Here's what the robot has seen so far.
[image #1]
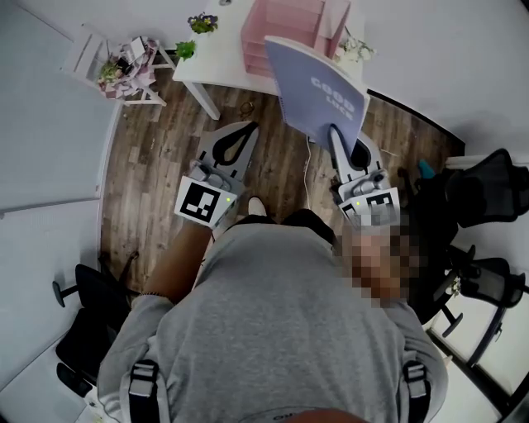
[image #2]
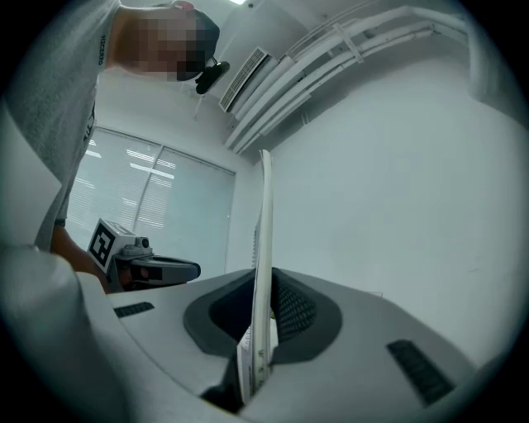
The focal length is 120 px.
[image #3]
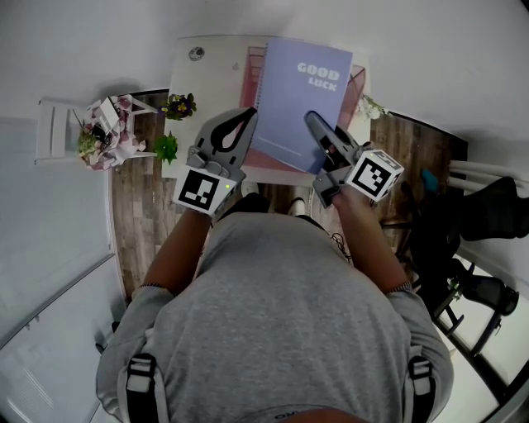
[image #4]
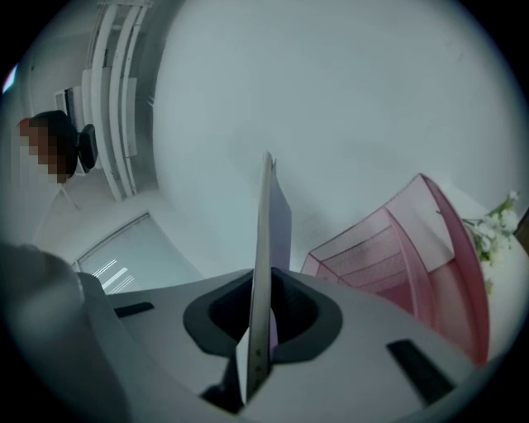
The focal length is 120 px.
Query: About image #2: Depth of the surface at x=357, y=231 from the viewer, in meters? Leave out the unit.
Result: 0.67
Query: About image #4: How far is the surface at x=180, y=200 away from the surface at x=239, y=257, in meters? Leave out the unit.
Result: 0.75
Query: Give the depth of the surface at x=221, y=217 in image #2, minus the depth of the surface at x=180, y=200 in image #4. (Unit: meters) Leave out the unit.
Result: 0.49
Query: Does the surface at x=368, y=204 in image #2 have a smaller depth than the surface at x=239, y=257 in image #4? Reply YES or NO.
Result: YES
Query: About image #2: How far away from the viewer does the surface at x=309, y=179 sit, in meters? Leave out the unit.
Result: 1.05
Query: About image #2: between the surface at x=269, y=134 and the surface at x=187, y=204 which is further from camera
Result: surface at x=269, y=134
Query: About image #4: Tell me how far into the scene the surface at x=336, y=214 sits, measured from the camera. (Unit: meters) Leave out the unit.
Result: 0.43
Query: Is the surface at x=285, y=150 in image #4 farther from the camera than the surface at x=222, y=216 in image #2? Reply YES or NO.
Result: NO
